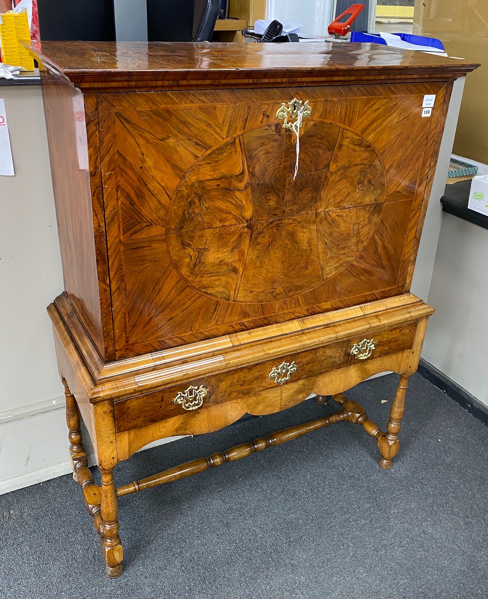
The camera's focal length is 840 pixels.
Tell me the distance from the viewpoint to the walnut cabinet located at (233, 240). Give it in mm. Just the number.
2188
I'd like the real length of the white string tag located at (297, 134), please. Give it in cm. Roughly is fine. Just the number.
19
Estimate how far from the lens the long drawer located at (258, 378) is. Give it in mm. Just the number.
2380
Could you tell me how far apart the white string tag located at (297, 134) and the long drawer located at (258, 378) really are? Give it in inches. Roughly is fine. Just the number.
28
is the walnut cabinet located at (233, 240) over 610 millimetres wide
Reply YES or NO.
YES
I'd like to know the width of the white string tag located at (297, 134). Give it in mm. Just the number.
11
